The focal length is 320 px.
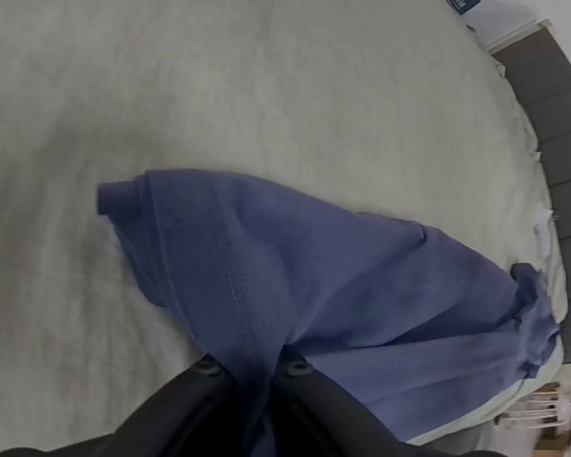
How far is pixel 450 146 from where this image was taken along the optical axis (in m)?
0.33

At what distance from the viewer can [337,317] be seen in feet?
0.50

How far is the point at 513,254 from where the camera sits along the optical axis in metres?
0.44

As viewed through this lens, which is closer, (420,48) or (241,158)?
(241,158)

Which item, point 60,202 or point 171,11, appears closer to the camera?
point 60,202

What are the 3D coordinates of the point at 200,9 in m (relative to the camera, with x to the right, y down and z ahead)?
(-0.047, -0.126, 0.148)

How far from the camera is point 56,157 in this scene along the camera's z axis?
9.6 centimetres

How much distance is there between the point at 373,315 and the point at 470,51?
0.79m

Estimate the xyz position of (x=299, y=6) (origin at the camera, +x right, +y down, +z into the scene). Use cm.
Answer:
(1.5, -17.4, 20.8)

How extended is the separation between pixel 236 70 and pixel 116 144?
0.08 m

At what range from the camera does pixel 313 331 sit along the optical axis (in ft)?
0.47

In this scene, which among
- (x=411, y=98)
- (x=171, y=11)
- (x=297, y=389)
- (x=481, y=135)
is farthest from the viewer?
(x=481, y=135)

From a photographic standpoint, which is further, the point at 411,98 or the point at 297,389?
the point at 411,98

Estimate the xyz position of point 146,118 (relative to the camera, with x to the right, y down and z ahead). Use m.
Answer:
(-0.060, -0.047, 0.121)

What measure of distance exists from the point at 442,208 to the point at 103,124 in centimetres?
28.7

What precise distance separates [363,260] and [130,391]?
4.88 inches

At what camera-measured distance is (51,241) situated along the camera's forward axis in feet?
0.30

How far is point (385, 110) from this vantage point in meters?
0.25

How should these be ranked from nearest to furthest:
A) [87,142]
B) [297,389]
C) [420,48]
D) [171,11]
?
[297,389] → [87,142] → [171,11] → [420,48]

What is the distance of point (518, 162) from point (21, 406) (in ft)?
2.75

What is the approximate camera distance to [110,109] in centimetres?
11.1

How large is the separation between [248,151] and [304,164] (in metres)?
0.04

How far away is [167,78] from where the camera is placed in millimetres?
130
